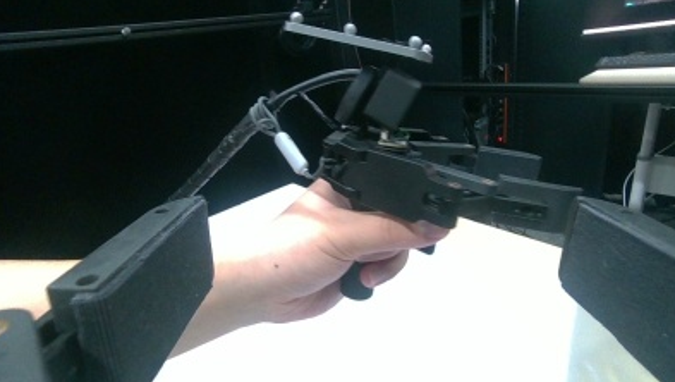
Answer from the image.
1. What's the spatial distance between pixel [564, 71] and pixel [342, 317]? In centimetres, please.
Around 192.4 centimetres, point to point.
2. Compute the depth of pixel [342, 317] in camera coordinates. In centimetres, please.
I'd say 40.1 centimetres.
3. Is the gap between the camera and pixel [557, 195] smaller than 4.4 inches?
No
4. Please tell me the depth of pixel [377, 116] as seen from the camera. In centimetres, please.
I'd say 21.2 centimetres.
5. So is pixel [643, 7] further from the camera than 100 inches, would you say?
No
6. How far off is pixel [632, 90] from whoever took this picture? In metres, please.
It's 0.954 metres away.
